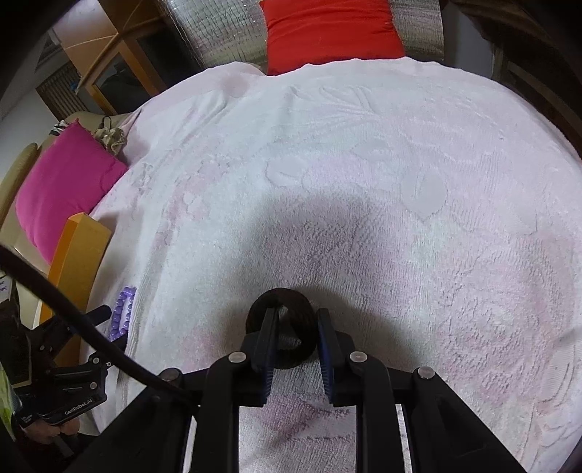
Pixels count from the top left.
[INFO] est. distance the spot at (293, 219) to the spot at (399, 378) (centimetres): 12.7
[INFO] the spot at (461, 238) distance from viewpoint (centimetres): 12.1
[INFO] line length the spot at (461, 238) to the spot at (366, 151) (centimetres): 10.8
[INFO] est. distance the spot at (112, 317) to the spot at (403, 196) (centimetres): 31.9
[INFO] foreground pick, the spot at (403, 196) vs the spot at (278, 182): spot at (403, 196)
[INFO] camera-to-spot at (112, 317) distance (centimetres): 19.0
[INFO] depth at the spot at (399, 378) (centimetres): 6.7
